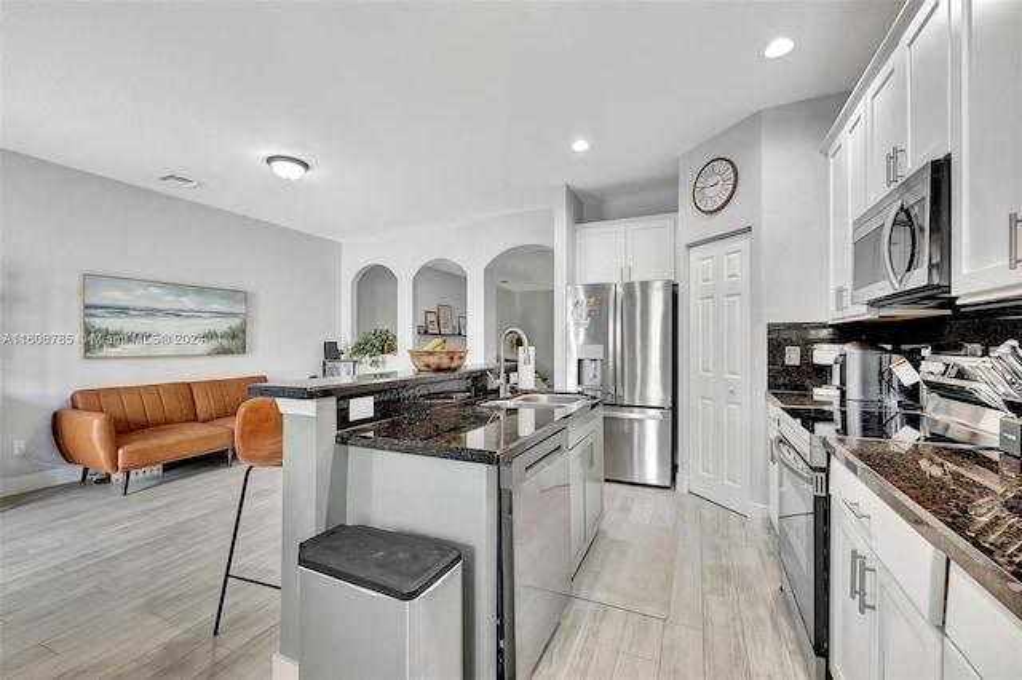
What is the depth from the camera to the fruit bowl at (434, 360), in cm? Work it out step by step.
Edges: (410, 359), (465, 359)
True size across the line of sight ≈ 30.2 cm
Size in pixels = 465 − 410 = 55 px
Focal length ≈ 420 px
Distance = focal length × true size / size in pixels = 420 × 30.2 / 55 = 230.6 cm
